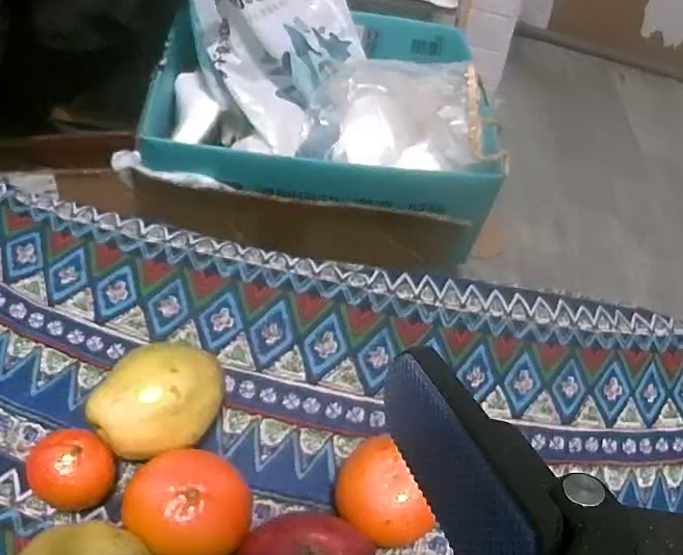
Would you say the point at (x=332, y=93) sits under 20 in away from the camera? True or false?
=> False.
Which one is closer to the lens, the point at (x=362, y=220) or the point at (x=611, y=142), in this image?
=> point at (x=362, y=220)
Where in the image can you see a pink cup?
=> Not in view.
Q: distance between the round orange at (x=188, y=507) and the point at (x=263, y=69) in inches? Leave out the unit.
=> 18.1
